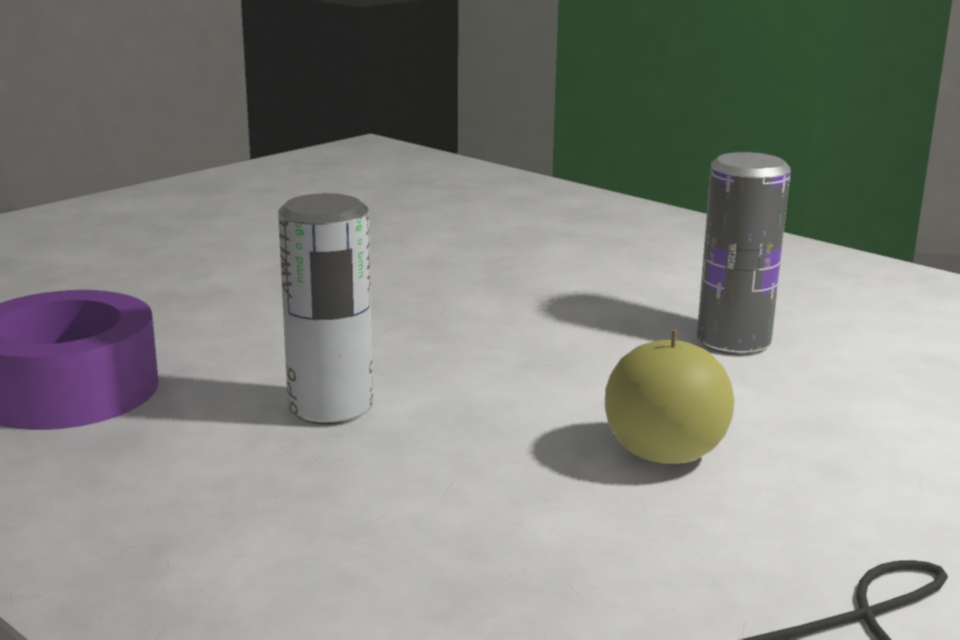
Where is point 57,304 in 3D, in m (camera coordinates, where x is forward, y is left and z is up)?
(0.810, 0.279, 0.010)

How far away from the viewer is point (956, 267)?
3.433 meters

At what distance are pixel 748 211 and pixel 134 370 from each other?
410 millimetres

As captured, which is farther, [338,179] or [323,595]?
[338,179]

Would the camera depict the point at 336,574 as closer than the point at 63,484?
Yes

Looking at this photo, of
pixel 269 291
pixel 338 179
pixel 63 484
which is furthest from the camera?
pixel 338 179

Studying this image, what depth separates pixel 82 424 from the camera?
746 mm

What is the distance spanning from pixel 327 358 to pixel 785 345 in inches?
13.48

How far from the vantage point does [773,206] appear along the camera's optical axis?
2.687 ft

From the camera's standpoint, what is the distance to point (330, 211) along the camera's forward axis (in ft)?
2.323

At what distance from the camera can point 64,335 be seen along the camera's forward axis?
0.819 m

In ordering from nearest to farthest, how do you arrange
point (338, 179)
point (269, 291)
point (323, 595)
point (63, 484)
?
point (323, 595), point (63, 484), point (269, 291), point (338, 179)

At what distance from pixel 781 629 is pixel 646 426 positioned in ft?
0.505

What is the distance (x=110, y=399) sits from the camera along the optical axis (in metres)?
0.752

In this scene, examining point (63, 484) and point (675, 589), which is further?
point (63, 484)

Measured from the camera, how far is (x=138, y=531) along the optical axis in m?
0.635

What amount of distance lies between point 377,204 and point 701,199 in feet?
3.447

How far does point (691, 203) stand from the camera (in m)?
2.142

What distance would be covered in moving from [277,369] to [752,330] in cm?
32.7

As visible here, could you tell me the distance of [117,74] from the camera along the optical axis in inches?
143.79

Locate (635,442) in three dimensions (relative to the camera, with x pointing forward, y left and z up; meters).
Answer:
(0.688, -0.087, -0.069)

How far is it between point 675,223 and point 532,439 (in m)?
0.470

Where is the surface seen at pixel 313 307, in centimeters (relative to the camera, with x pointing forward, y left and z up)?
(71.9, 9.8, 0.7)
